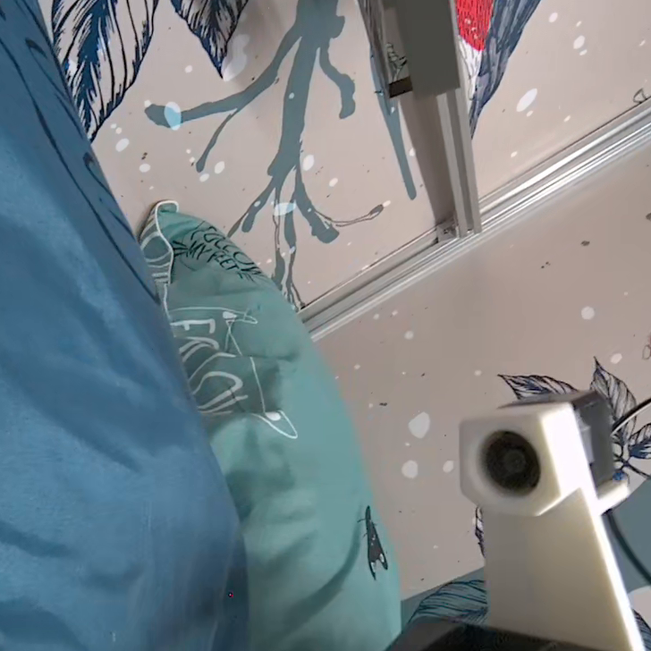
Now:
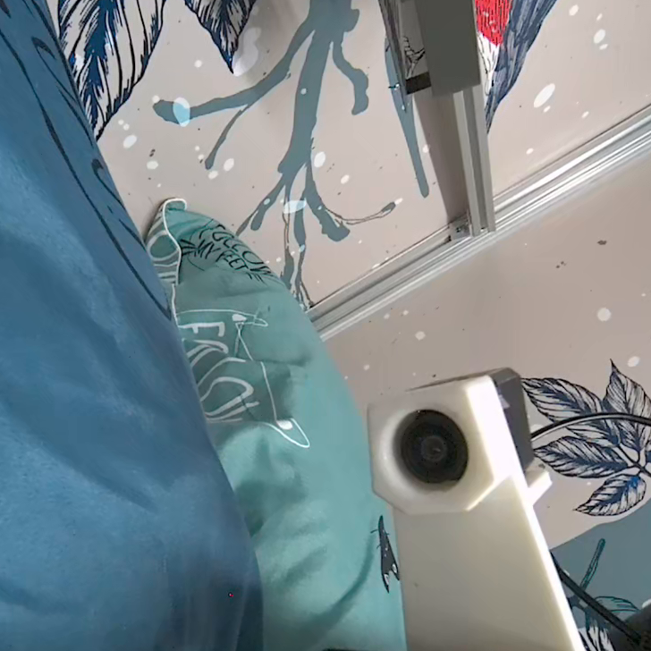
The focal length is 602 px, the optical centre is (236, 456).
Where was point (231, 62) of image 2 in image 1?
[220, 67]
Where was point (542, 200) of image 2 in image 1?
[526, 202]
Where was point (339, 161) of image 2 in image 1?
[327, 164]
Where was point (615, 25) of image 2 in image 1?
[594, 31]
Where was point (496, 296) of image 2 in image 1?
[483, 296]
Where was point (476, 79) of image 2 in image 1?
[457, 83]
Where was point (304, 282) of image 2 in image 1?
[295, 283]
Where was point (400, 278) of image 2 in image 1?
[389, 279]
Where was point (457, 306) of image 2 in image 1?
[445, 306]
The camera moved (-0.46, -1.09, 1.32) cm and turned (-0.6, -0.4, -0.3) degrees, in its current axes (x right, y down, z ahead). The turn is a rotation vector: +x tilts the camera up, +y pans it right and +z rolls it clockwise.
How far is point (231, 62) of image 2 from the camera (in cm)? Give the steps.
Match in image 1: (220, 67)
Lens distortion: small, but non-square pixels can throw off triangulation
Estimated depth ~ 58.3 cm
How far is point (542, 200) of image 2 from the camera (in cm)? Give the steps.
Match in image 1: (526, 202)
Lens distortion: small, but non-square pixels can throw off triangulation
Estimated depth ~ 83.6 cm
